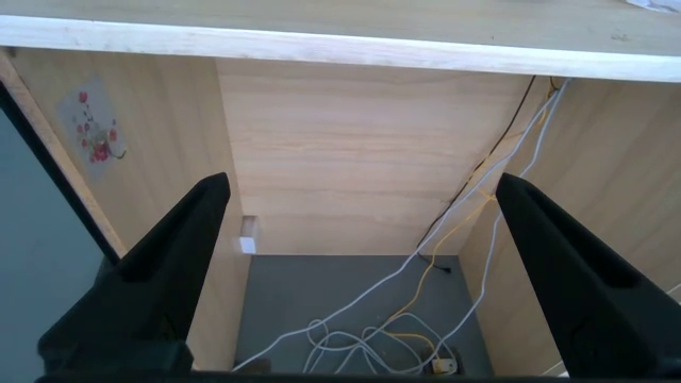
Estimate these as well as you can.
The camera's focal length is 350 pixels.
**What depth does the camera see the point at (x=158, y=81) at (m)? Just the number.**
0.439

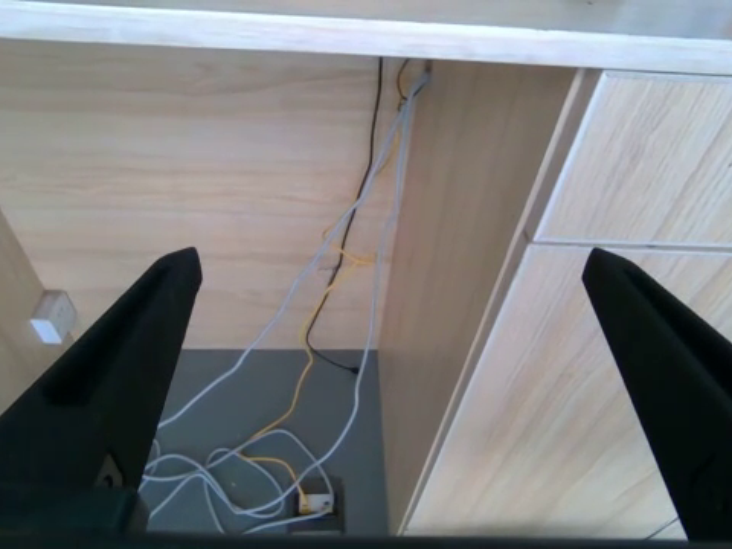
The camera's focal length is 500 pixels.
**What depth does the camera see the point at (x=359, y=229) at (m)? Just the number.**
0.934

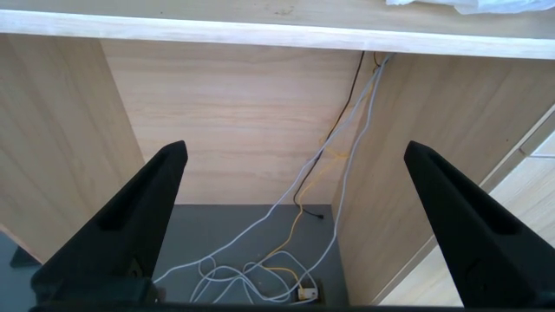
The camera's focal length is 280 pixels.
**What depth does the camera see the point at (x=394, y=13) at (m)? Just the number.**
0.273

